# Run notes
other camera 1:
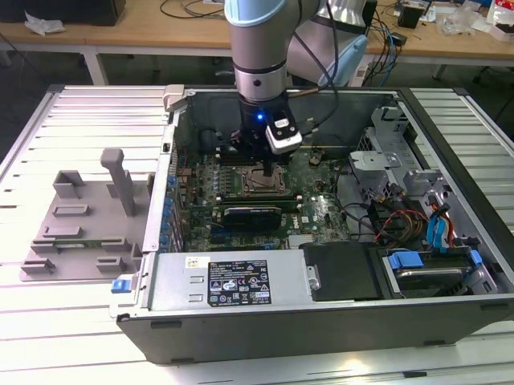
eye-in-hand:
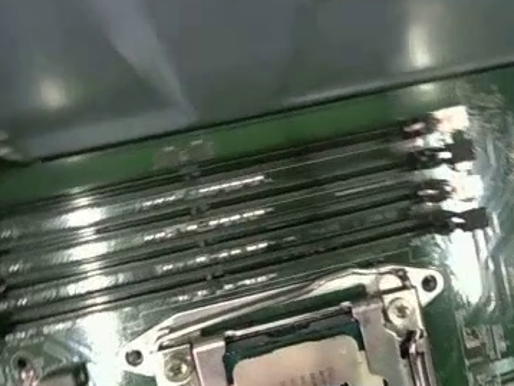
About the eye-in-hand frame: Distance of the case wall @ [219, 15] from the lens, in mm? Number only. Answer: 79
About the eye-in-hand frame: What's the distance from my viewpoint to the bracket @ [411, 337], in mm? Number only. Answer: 175
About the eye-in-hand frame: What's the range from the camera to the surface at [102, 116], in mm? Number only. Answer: 148
